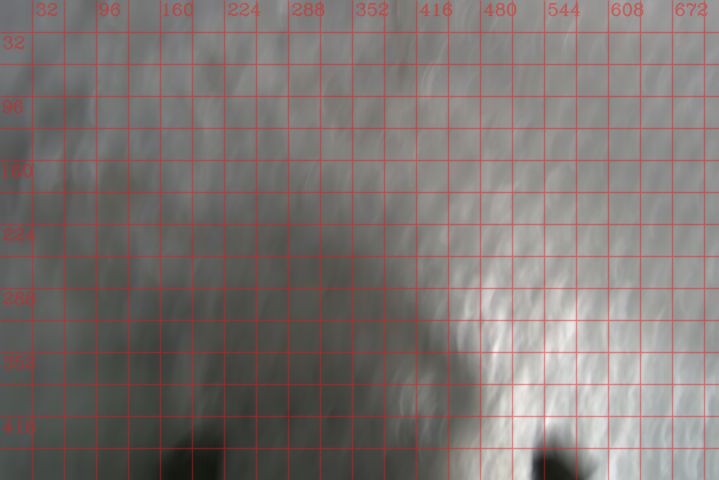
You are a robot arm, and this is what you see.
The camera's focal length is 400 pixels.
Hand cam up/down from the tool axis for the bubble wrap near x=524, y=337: Up.
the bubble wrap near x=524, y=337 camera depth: 5 in.
